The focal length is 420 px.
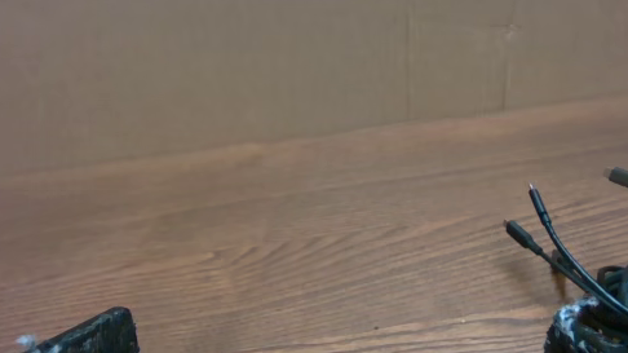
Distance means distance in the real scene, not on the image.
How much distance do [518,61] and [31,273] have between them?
64.4cm

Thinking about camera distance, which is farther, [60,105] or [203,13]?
[60,105]

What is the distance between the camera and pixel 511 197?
1.354 feet

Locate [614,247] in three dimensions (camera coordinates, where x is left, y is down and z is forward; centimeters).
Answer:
(-25.1, 5.9, 32.9)

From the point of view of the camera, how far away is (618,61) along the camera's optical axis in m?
0.595

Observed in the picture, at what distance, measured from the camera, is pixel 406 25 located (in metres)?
0.555

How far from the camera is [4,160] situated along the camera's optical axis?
60.3 centimetres

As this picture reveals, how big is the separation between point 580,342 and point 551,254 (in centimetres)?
29.7

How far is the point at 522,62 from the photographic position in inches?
23.15

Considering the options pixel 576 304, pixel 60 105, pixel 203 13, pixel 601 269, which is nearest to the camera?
pixel 576 304

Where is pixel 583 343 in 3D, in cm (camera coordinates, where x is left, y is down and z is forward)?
(-5.3, 3.3, 7.7)

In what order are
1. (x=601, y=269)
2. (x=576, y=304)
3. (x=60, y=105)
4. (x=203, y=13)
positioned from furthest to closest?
(x=60, y=105), (x=203, y=13), (x=601, y=269), (x=576, y=304)

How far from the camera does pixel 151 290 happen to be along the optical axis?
0.370 meters

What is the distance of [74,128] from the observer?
1.930ft

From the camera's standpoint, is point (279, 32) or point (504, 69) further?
point (504, 69)

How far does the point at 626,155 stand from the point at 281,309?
0.420 m

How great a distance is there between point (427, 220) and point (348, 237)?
3.11 inches

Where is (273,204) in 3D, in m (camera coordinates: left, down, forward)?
(0.043, 0.031, 0.464)

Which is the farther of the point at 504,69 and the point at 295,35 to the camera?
the point at 504,69

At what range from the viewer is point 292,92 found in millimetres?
587

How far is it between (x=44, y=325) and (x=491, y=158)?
473 millimetres

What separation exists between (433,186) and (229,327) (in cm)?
25.6

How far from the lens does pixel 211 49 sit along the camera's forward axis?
21.83 inches
